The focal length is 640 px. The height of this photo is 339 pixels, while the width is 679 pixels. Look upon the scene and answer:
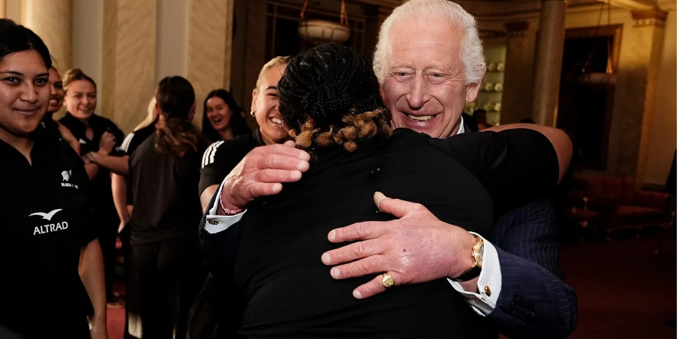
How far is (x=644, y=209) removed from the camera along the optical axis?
36.6 ft

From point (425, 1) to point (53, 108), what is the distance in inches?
127

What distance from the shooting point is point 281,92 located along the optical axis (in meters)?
1.33

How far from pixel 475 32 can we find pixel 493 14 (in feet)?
44.5

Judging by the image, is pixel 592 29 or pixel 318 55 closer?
pixel 318 55

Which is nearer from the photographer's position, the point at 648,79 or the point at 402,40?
the point at 402,40

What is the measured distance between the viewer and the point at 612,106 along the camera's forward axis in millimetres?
13484

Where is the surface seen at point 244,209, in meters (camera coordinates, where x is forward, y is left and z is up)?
(1.37, 0.21, -0.09)

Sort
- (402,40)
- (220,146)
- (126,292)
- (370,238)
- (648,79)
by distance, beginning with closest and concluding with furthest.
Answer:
(370,238), (402,40), (220,146), (126,292), (648,79)

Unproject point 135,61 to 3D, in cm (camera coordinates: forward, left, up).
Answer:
(584, 188, 99)

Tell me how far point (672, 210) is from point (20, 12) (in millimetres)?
9240

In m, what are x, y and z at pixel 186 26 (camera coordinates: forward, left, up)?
(6.08, 1.46, 1.37)

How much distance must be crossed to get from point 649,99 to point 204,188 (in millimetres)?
12314

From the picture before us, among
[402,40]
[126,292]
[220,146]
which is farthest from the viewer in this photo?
[126,292]

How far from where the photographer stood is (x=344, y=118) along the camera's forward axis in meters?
1.23

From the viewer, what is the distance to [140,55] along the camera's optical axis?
231 inches

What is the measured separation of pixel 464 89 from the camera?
5.98 ft

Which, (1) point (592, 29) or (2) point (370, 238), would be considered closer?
(2) point (370, 238)

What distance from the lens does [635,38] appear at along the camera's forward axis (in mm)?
12820

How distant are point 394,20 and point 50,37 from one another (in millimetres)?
4522

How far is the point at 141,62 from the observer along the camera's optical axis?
5887mm

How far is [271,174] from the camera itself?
48.5 inches

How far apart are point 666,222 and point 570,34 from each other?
476 centimetres
